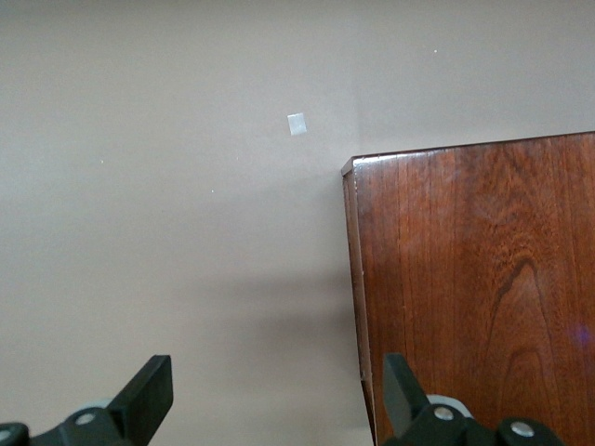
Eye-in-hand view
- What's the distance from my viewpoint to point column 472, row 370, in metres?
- Close to 0.355 m.
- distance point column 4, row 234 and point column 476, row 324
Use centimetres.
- It comes to 70.7 cm.
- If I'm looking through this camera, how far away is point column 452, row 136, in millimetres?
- About 537 mm from the camera.
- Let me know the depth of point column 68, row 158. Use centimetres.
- Its depth is about 57.0 cm.
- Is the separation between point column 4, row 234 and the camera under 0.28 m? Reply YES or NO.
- NO
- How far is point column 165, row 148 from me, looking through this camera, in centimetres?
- Around 56.0 cm.
